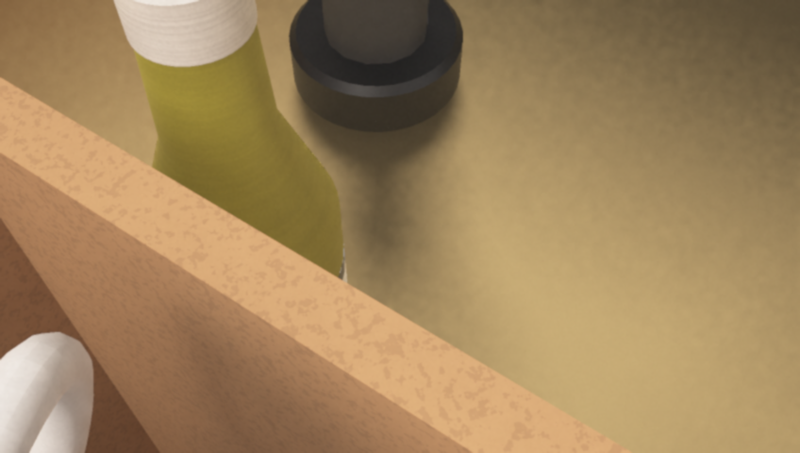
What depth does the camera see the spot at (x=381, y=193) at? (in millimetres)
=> around 429 millimeters
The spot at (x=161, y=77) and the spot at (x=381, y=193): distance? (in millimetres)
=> around 247 millimeters
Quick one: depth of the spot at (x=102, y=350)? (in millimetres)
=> around 247 millimeters
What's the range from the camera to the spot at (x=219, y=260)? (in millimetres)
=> around 146 millimeters
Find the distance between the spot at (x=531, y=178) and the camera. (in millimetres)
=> around 435 millimeters
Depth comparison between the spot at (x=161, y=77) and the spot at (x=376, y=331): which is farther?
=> the spot at (x=161, y=77)
